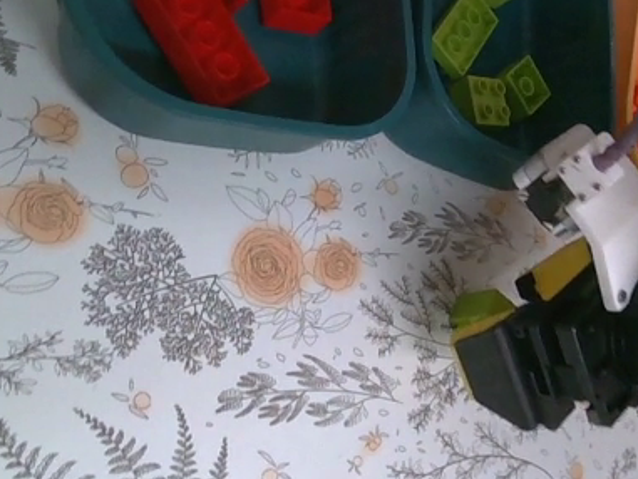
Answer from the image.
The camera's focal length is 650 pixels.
(1) What's the depth of the surface at x=364, y=255 in this frame?
Solution: 36.8cm
(2) the depth at the surface at x=32, y=255?
Solution: 27.6cm
(3) which one is more distant the surface at x=91, y=46 or the surface at x=519, y=226
Solution: the surface at x=519, y=226
(4) How far from the surface at x=607, y=362 is the surface at x=54, y=439?
Solution: 23.9cm
(5) What is the true 3D distance from the surface at x=4, y=268 to the surface at x=32, y=255?
Solution: 1.2cm
(6) distance from the surface at x=519, y=226 to the surface at x=364, y=255?
Solution: 13.9cm
(7) Depth reading at the surface at x=607, y=362?
Solution: 28.3cm
(8) Estimate the distance from the camera to the surface at x=54, y=439.
Solution: 26.5cm
